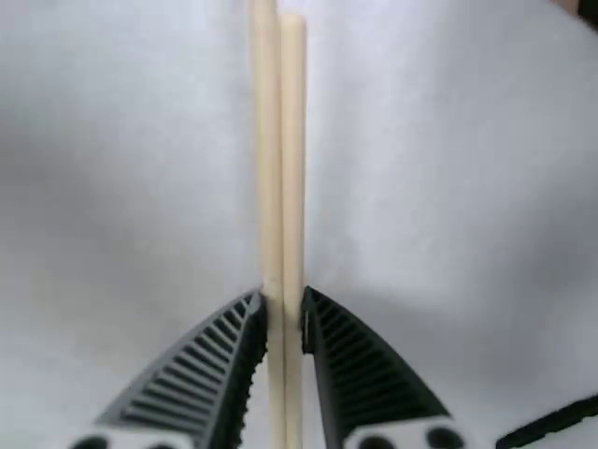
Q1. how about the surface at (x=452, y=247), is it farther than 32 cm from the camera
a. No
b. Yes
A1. a.

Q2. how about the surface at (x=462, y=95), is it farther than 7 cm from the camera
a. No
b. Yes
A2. b.

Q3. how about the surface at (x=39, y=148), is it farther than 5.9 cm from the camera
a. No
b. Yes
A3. b.

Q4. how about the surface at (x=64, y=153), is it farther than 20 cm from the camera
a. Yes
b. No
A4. b.

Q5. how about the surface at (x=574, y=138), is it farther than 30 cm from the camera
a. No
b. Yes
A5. a.

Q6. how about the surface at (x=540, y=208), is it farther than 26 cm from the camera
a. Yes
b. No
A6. b.

